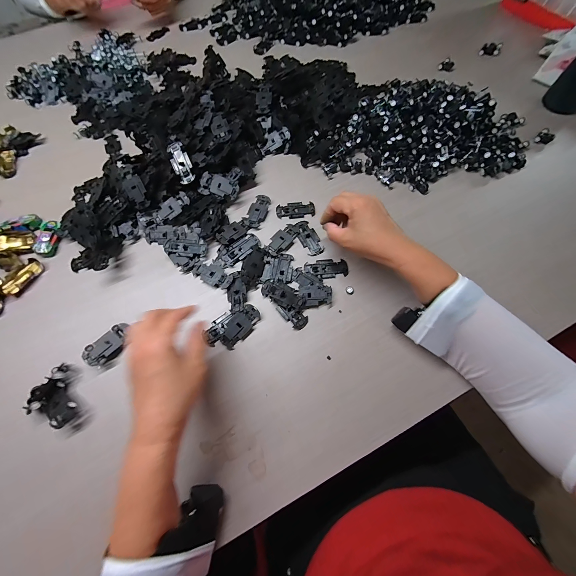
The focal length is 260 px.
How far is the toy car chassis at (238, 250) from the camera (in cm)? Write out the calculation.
Opposite edges: (217, 262), (257, 237)
Actual span ≈ 7.5 cm
Span in the image = √((257 − 217)² + (262 − 237)²) = 47 px
Depth = focal length × actual span / span in the image = 260 × 7.5 / 47 = 41.5 cm
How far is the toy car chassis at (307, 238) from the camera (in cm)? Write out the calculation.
Opposite edges: (298, 222), (319, 254)
Actual span ≈ 6.3 cm
Span in the image = √((319 − 298)² + (254 − 222)²) = 38 px
Depth = focal length × actual span / span in the image = 260 × 6.3 / 38 = 43.1 cm
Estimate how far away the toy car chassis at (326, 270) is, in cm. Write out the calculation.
Opposite edges: (304, 272), (347, 265)
Actual span ≈ 6.7 cm
Span in the image = √((347 − 304)² + (272 − 265)²) = 44 px
Depth = focal length × actual span / span in the image = 260 × 6.7 / 44 = 39.6 cm
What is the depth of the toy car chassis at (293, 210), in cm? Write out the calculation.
Opposite edges: (275, 212), (315, 208)
Actual span ≈ 6.8 cm
Span in the image = √((315 − 275)² + (212 − 208)²) = 40 px
Depth = focal length × actual span / span in the image = 260 × 6.8 / 40 = 44.2 cm
